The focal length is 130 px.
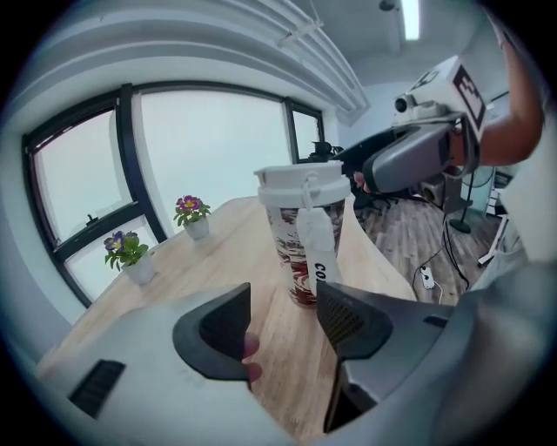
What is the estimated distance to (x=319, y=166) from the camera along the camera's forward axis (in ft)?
0.292

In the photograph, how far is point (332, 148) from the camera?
6.190ft

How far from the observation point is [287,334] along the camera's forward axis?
0.146 metres

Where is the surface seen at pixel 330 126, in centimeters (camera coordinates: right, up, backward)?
(85.6, 165.2, -191.8)

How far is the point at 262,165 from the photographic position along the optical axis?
1.405 meters

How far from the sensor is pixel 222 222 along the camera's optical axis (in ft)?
1.768

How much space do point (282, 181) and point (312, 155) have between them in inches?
63.87

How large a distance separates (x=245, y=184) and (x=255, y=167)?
0.217 meters

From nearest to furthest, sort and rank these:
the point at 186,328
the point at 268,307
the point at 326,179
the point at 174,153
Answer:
1. the point at 186,328
2. the point at 326,179
3. the point at 268,307
4. the point at 174,153

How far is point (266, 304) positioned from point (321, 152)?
1741mm

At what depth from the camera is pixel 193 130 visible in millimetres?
833

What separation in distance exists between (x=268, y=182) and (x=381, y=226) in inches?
83.70

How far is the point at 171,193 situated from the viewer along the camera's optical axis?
0.844m

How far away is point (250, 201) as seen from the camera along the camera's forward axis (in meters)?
0.779

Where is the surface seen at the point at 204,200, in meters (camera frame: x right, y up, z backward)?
(-0.676, 0.183, -1.063)

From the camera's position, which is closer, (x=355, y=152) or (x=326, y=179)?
(x=326, y=179)

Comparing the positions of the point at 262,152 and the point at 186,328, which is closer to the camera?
the point at 186,328

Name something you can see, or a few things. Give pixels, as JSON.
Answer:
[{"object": "cup", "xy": [299, 234]}]
